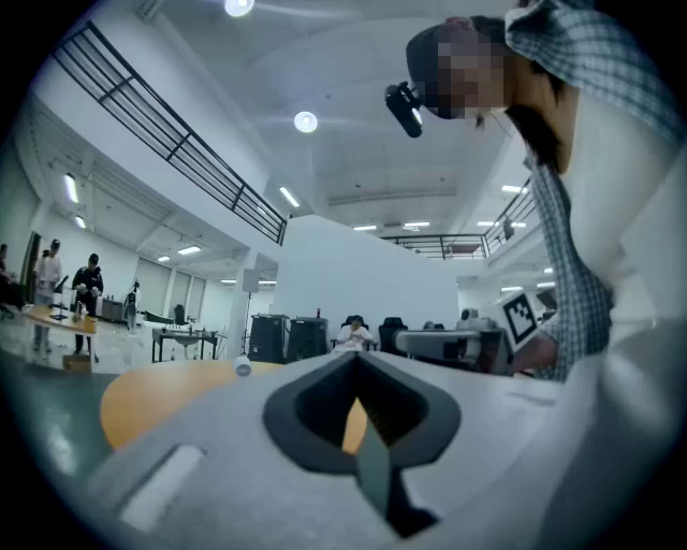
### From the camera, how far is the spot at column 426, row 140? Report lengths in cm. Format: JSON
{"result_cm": 311.7}

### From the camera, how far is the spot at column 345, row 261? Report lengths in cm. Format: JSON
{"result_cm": 312.7}

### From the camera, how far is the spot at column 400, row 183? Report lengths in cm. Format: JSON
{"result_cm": 465.2}

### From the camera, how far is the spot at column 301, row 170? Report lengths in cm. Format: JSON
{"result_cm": 393.8}

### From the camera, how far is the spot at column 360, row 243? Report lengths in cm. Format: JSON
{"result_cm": 317.4}

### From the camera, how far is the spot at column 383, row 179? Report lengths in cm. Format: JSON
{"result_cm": 462.3}

